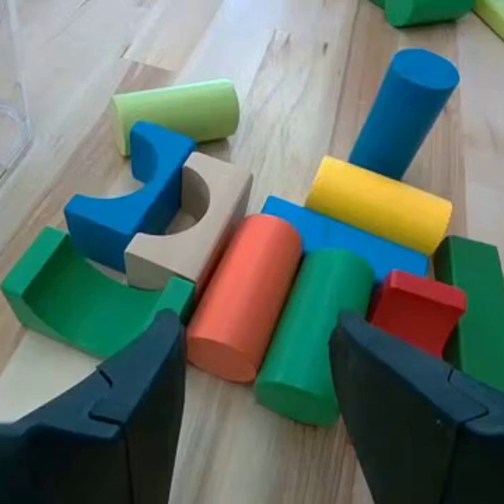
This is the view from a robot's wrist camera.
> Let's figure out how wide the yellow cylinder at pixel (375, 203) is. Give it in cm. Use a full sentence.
The yellow cylinder at pixel (375, 203) has a width of 2.6 centimetres.
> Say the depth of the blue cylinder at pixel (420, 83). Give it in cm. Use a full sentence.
Measured from the camera, the blue cylinder at pixel (420, 83) is 18.8 centimetres away.
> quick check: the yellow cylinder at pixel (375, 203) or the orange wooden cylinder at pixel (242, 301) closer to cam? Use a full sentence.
Between the yellow cylinder at pixel (375, 203) and the orange wooden cylinder at pixel (242, 301), the lens is nearest to the orange wooden cylinder.
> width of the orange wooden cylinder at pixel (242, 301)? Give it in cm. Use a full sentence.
To grasp the orange wooden cylinder at pixel (242, 301), the gripper must open about 2.7 centimetres.
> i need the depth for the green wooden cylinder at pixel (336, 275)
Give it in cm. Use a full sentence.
The distance between the lens and the green wooden cylinder at pixel (336, 275) is 16.6 centimetres.
